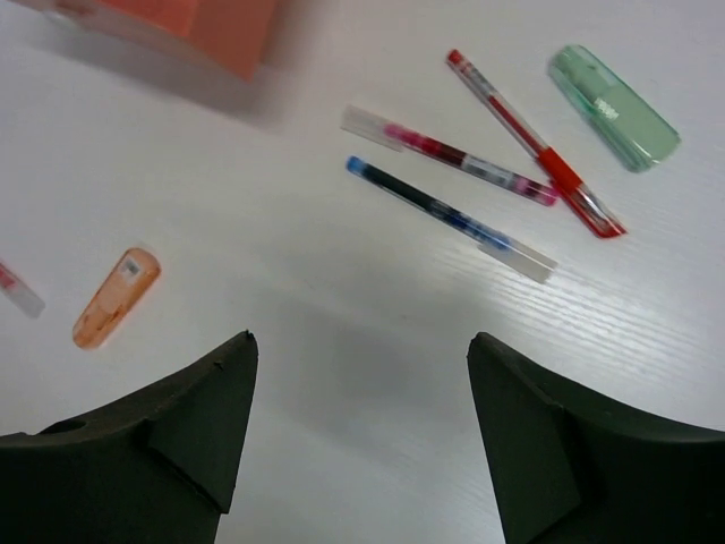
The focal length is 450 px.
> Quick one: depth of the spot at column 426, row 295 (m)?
0.276
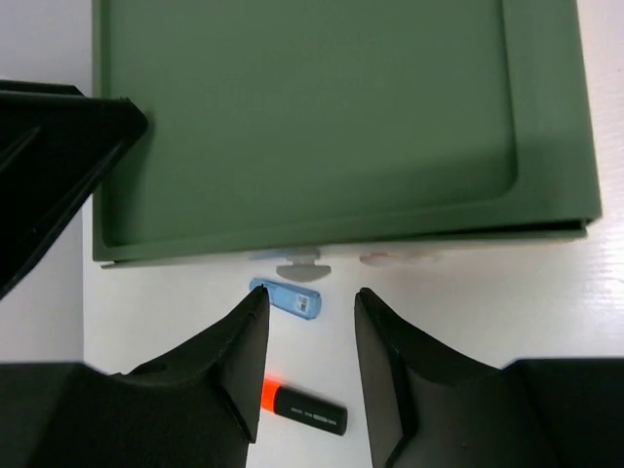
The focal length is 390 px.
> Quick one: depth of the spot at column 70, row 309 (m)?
0.664
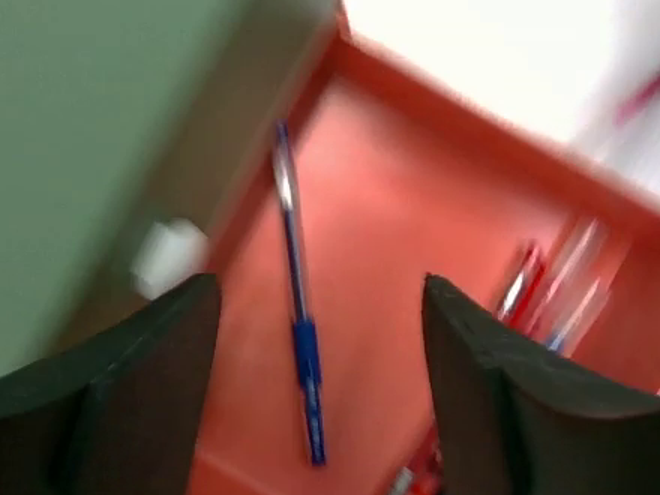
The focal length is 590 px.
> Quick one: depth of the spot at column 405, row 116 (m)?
0.251
